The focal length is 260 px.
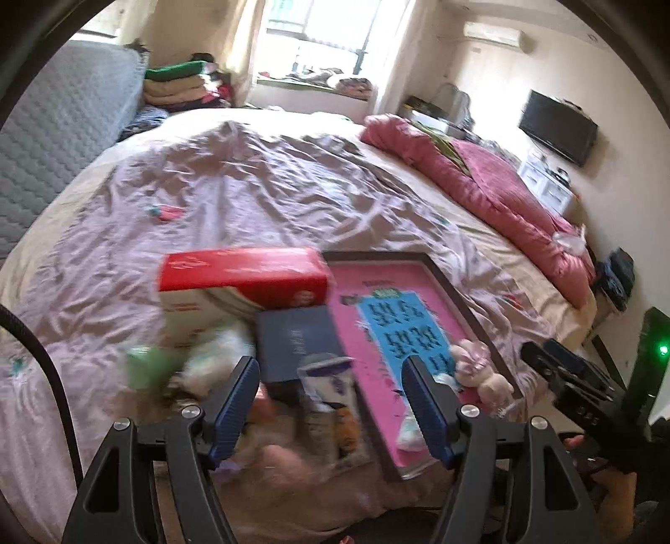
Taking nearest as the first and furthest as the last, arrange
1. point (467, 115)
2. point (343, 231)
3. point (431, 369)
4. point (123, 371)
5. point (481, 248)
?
point (123, 371), point (431, 369), point (343, 231), point (481, 248), point (467, 115)

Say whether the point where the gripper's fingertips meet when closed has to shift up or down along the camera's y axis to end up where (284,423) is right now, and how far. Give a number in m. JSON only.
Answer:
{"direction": "down", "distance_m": 0.077}

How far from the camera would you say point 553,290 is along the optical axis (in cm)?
57.8

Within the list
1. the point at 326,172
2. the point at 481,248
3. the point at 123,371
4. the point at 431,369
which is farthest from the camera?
the point at 326,172

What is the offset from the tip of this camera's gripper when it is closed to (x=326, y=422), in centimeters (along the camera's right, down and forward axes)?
(-0.4, 6.9, 5.8)

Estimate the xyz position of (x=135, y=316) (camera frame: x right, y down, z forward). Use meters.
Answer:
(-0.236, 0.028, 0.243)

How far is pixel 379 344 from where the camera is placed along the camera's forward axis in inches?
12.09

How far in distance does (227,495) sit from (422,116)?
10.927ft

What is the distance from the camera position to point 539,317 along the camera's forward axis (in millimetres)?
426

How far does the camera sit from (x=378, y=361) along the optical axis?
11.39 inches

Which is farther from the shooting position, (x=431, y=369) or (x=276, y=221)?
(x=276, y=221)

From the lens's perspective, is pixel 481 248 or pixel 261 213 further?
pixel 481 248

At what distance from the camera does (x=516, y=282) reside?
524 mm

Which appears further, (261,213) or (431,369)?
(261,213)

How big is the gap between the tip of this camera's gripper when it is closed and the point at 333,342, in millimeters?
103

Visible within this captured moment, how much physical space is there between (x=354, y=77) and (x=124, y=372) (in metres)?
3.321

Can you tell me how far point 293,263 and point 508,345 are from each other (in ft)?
1.204

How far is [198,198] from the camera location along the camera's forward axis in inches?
17.71

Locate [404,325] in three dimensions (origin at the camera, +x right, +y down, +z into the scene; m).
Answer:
(0.098, 0.044, 0.340)

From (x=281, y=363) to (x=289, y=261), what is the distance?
0.349ft

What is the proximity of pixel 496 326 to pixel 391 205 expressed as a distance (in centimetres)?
38.7

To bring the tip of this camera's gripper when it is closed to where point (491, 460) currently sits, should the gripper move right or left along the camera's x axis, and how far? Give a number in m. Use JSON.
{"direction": "right", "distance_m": 0.044}

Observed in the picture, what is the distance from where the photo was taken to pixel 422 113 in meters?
2.391

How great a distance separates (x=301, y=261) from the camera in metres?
0.267

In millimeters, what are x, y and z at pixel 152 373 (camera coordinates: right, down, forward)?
(-162, 72, 182)

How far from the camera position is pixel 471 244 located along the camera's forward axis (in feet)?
1.803
